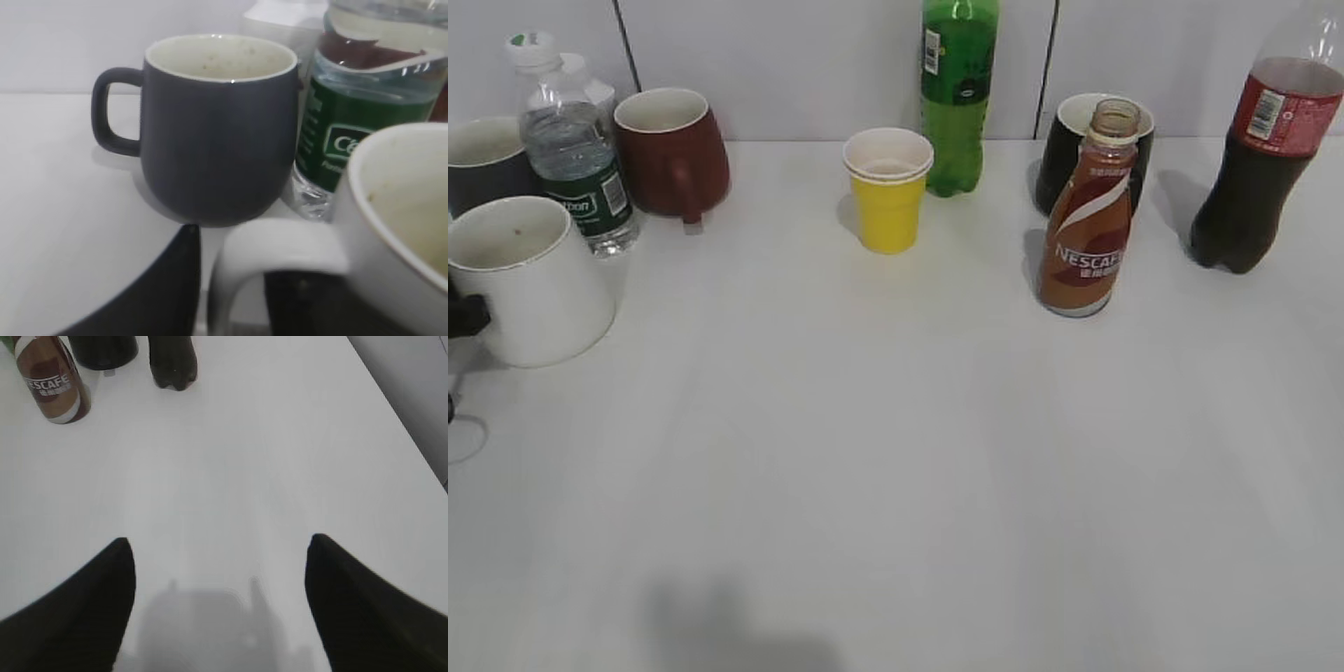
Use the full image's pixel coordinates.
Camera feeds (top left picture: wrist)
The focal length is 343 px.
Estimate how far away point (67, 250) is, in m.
0.170
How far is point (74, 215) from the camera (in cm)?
19.1
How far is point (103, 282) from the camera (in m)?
0.156
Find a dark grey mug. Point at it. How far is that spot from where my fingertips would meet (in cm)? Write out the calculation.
Where the fingertips would meet: at (232, 257), depth ≈ 12.0 cm
Dark grey mug: at (218, 133), depth ≈ 15.4 cm
Ahead = object depth - fingertip depth = 15.4 - 12.0 = 3.4 cm
Right of the fingertips ≈ -0.6 cm
Down from the fingertips ≈ -4.5 cm
Distance = √(ahead² + right² + down²) = √(3.4² + (-0.6)² + (-4.5)²) = 5.7 cm
